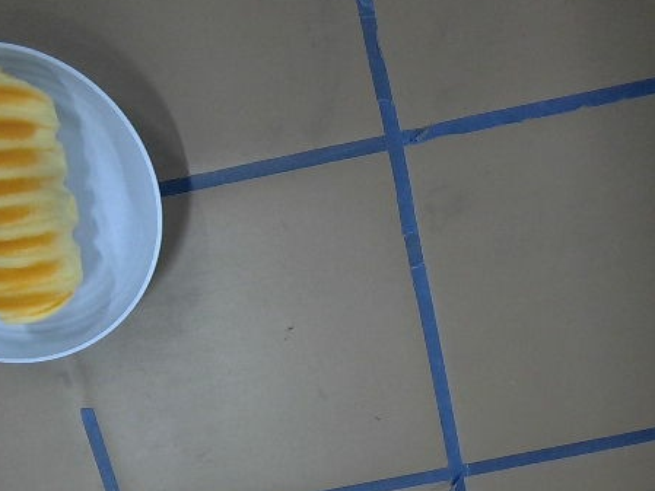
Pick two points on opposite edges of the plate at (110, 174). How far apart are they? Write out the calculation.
Real size ≈ 19.4 cm
Opposite edges: (36, 51), (36, 360)
Size in the image = 360 - 51 = 309 px
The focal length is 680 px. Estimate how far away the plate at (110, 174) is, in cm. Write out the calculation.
Depth = focal length · real size / size in the image = 680 · 19.4 / 309 = 42.7 cm
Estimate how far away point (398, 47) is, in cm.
42.4
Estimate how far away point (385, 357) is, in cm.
46.9
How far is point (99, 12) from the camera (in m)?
0.417
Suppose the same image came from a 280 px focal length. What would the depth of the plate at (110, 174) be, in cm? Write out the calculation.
Depth = focal length · real size / size in the image = 280 · 19.4 / 309 = 17.6 cm
